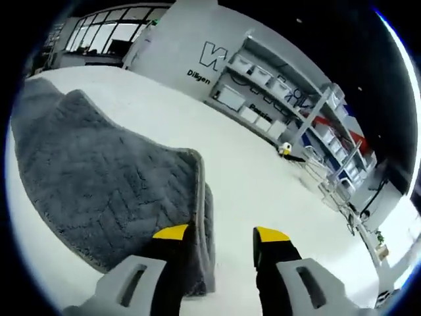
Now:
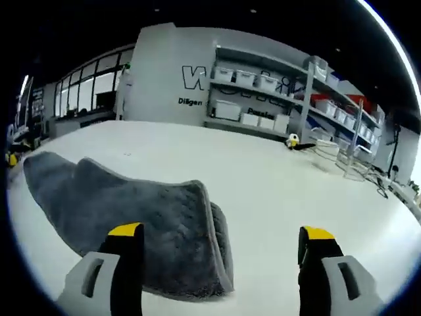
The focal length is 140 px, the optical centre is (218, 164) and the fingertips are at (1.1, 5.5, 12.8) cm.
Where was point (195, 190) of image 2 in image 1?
[190, 162]
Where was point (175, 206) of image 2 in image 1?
[163, 173]
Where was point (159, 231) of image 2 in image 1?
[138, 200]
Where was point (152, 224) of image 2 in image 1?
[131, 188]
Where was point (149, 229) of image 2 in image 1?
[125, 195]
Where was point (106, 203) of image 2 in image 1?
[82, 147]
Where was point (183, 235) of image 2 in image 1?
[166, 212]
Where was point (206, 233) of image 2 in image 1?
[193, 216]
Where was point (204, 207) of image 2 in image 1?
[196, 184]
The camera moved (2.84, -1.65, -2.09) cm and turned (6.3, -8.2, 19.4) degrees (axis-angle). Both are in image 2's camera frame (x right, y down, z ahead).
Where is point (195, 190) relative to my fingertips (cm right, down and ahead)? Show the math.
In image 1: (190, 162)
Lens distortion: small
Corrected for the turn = (190, 162) rotated by (-6.3, 8.2, -19.4) degrees = (213, 183)
Shift in x = 213 - 195 = 18 px
Pixels from centre = 213 - 218 = -5 px
Depth = (focal length * move right - pixels from centre * move ahead) / shift = (140 * 2.84 - (-5) * (-2.09)) / 18 = (397.6 - 10.45) / 18 = 387.15 / 18 = 21.5 cm
Right of the camera: about -3.5 cm
Down from the camera: about 4.2 cm
From the fingertips = (right, down, depth) - fingertips = (-3.5, 4.2, 21.5) - (1.1, 5.5, 12.8) = (-4.6, -1.3, 8.7) cm
Would the fingertips close on that exact spot? no
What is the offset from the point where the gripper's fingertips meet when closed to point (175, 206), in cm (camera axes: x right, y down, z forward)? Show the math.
In image 1: (163, 173)
Lens distortion: small
Corrected for the turn = (163, 173) rotated by (-6.3, 8.2, -19.4) degrees = (192, 202)
Shift in x = 192 - 175 = 17 px
Pixels from centre = 192 - 218 = -26 px
Depth = (focal length * move right - pixels from centre * move ahead) / shift = (140 * 2.84 - (-26) * (-2.09)) / 17 = (397.6 - 54.34) / 17 = 343.26 / 17 = 20.2 cm
Right of the camera: about -6.5 cm
Down from the camera: about 6.5 cm
From the fingertips = (right, down, depth) - fingertips = (-6.5, 6.5, 20.2) - (1.1, 5.5, 12.8) = (-7.6, 1.0, 7.4) cm
Would the fingertips close on that exact spot? no
